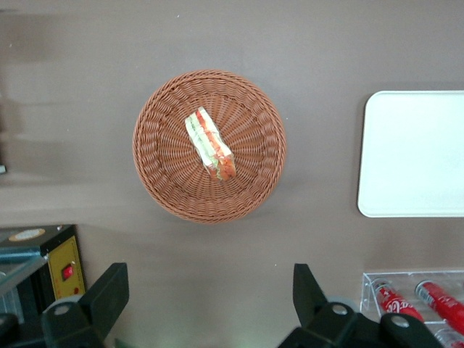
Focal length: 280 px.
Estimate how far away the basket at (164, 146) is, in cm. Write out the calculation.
Actual size ≈ 29.1 cm
Edges: (155, 200), (263, 92)
Apparent size = √((263 - 155)² + (200 - 92)²) = 153 px
Distance = focal length · actual size / apparent size = 280 · 29.1 / 153 = 53.3 cm
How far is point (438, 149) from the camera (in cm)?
59.0
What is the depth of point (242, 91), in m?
0.535
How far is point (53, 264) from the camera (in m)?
0.535
